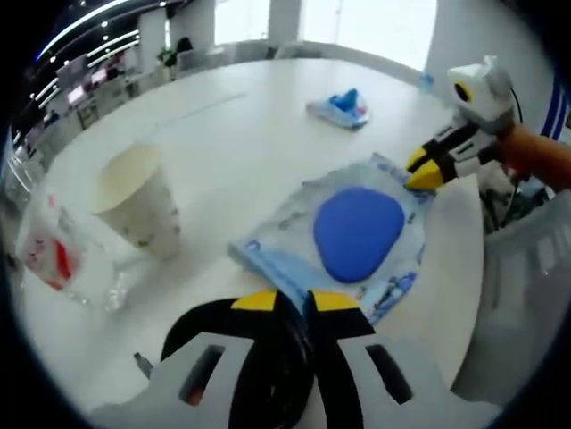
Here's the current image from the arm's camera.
What's the distance between pixel (250, 303) and pixel (219, 342)? [cm] Round it. Number only.
Answer:
3
what depth is pixel (219, 342) at
[cm] Round it. Number only.
Answer:
6
Estimate the camera's range to pixel (400, 69). [cm] Round it. Number only.
Answer:
148
At what distance from the camera does pixel (374, 259) appear? [cm] Round it. Number only.
Answer:
14
Can you tell how far pixel (244, 218) is from the camera? [cm] Round it. Number only.
Answer:
17
Camera-to-pixel (250, 303) range? [cm] Round it. Number only.
Answer:
9
What is the distance between pixel (244, 218) and pixel (327, 143), measured point to point? [cm] Round it. Number only.
Answer:
17
